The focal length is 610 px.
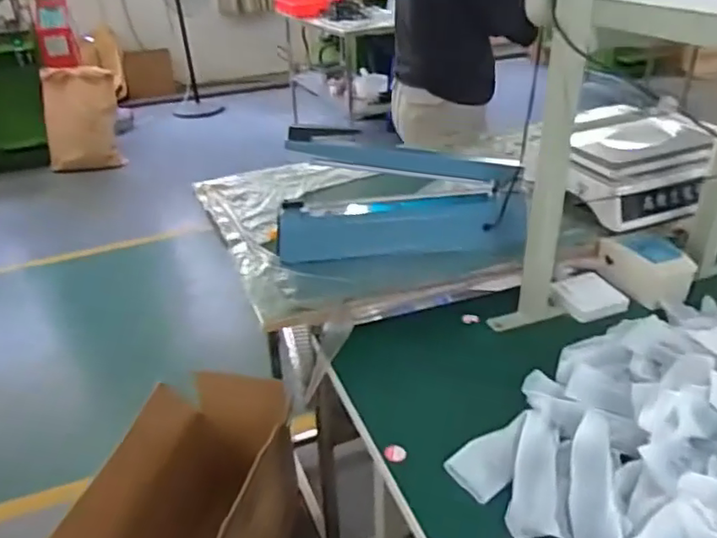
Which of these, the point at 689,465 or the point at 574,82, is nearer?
the point at 689,465

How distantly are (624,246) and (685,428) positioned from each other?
43.0 cm

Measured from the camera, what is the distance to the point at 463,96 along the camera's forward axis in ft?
5.89

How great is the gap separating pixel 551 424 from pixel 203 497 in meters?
0.83

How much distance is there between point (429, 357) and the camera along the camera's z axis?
93.0cm

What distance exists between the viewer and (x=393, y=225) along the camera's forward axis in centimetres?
102.3

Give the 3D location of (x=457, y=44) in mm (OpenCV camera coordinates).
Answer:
(276, -630, 1725)

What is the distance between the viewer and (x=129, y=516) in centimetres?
116.7

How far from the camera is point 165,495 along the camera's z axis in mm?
1214

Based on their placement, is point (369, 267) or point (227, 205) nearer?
point (369, 267)

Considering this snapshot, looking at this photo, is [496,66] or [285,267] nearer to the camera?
[285,267]

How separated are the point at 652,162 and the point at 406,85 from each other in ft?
2.98

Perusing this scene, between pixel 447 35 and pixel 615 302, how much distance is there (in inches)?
40.76

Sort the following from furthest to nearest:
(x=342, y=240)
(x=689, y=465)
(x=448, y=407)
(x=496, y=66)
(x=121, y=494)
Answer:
(x=496, y=66) > (x=121, y=494) > (x=342, y=240) > (x=448, y=407) > (x=689, y=465)

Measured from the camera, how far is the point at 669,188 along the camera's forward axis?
3.413 feet

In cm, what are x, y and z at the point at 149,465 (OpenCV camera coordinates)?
(-44.0, 41.4, 126.6)

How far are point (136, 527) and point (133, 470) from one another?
11.2 cm

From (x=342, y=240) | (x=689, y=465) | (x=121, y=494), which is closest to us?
(x=689, y=465)

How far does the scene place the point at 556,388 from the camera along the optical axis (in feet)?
2.55

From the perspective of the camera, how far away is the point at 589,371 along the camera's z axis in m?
0.79

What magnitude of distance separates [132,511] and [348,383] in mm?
601

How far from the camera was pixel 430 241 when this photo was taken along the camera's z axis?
103.9 centimetres

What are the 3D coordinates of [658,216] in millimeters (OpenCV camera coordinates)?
(510, -89, 1065)
